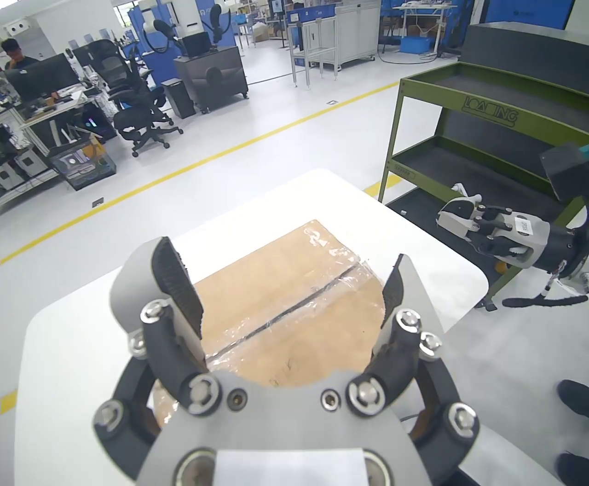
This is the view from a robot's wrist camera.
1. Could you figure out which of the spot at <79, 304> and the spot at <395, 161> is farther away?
spot at <395, 161>
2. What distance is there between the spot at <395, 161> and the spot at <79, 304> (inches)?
49.0
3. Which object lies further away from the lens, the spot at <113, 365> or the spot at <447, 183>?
spot at <447, 183>
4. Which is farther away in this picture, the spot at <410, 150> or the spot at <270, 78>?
spot at <270, 78>
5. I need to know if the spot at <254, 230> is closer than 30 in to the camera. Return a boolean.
True
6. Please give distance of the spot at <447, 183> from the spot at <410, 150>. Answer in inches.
10.0
